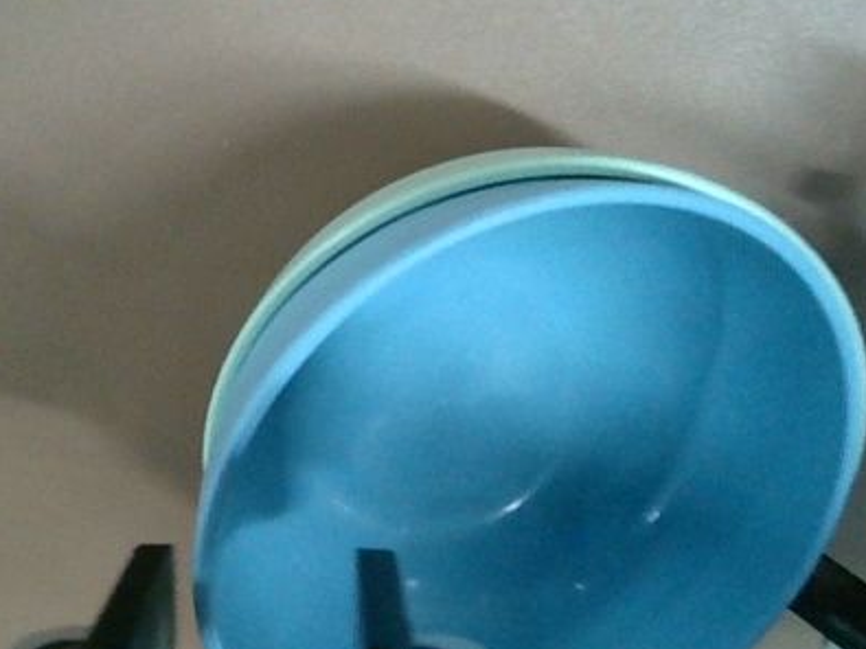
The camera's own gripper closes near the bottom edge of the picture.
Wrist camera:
[request] If I'm looking through this camera, how far away is the blue bowl at 571,428?
A) 0.201 m
B) 0.398 m
[reply] A
[request] pointing line of jaws within 0.048 m of the blue bowl at 571,428
A) No
B) Yes
[reply] A
